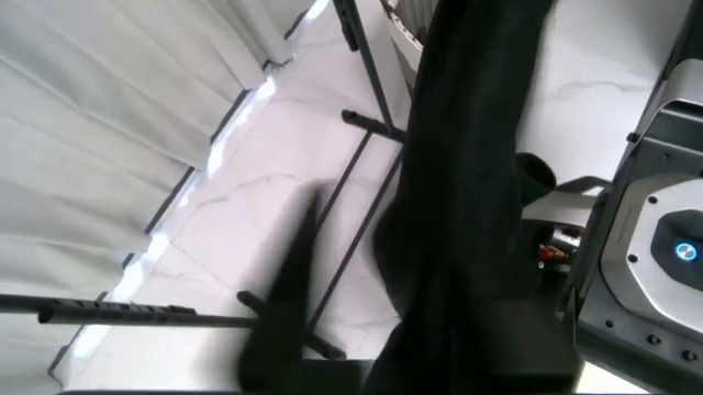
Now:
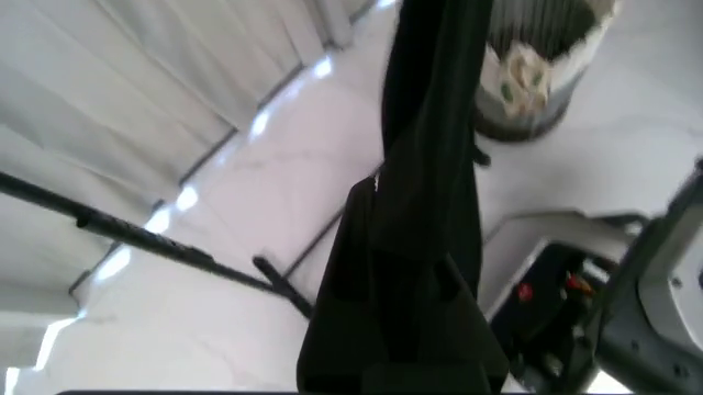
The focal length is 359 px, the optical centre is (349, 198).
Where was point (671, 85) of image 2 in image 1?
[595, 47]
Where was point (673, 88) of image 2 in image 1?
[598, 50]
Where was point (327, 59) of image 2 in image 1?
[270, 79]
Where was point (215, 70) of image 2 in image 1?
[158, 113]
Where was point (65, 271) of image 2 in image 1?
[41, 353]
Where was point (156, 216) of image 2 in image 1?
[128, 272]
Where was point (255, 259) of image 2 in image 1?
[238, 294]
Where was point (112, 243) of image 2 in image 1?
hidden
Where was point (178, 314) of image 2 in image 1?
[172, 368]
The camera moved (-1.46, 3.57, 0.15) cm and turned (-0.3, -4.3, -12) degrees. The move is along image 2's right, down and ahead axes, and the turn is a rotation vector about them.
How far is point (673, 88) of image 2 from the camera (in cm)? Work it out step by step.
Match in image 1: (598, 50)
Lens distortion: small
With the camera's turn undone = (598, 50) rotated by (0.3, 4.3, 12) degrees = (668, 100)
Shift in y = 100 - 88 = 12 px
Pixels from centre = 100 - 198 = -98 px
Depth = (focal length × move down - pixels from centre × move ahead) / shift = (359 × 3.57 - (-98) × 0.15) / 12 = (1281.63 - (-14.7)) / 12 = 1296.33 / 12 = 108.0 cm
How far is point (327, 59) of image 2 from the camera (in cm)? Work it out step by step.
Match in image 1: (270, 79)
Lens distortion: small
With the camera's turn undone = (270, 79) rotated by (0.3, 4.3, 12) degrees = (324, 67)
Shift in y = 67 - 59 = 8 px, too small to triangulate
Depth by eye ≈ 148.9 cm
